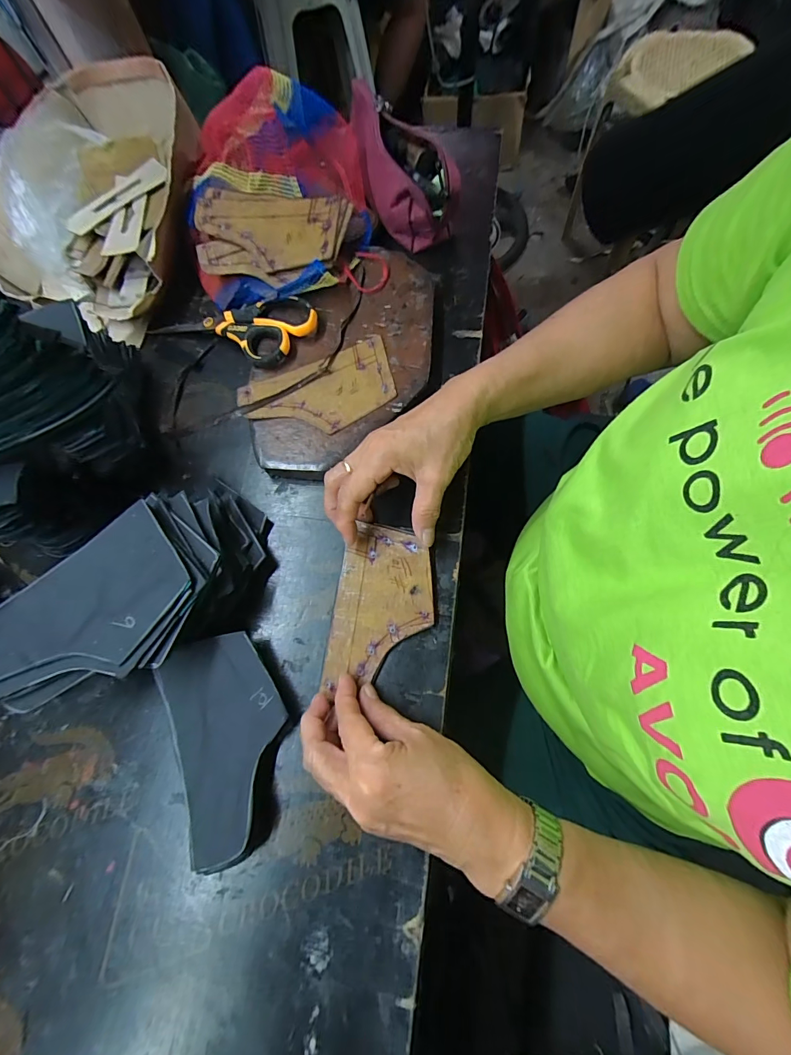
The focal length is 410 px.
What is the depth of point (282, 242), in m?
0.418
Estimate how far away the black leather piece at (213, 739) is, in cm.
30.3
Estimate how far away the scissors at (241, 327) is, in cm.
43.7
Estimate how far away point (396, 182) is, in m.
0.434
